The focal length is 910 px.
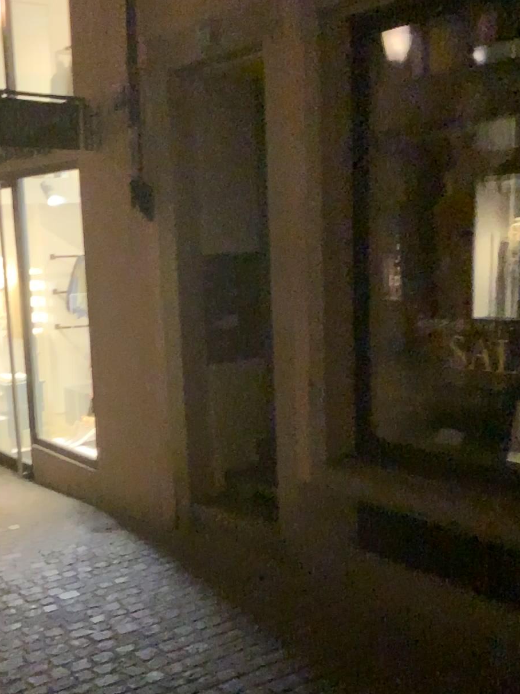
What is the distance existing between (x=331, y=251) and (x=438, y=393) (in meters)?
0.87

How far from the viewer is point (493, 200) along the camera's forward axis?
416cm

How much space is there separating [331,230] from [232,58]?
3.75 ft

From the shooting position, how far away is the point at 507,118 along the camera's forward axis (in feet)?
12.6

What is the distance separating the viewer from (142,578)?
189 inches

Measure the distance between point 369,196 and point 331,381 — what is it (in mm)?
950

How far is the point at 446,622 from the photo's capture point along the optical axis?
153 inches

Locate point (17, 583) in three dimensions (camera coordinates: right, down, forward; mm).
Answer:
(-1306, 1269, 4833)

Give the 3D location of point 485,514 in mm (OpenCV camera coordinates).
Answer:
(918, 680, 3708)

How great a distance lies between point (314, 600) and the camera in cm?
434

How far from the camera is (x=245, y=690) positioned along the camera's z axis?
344 cm

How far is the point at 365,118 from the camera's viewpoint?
14.5 ft

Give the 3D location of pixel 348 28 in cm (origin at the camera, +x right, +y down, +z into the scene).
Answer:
(39, -142, 419)

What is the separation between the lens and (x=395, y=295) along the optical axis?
15.3 feet

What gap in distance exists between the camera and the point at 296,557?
15.8 ft
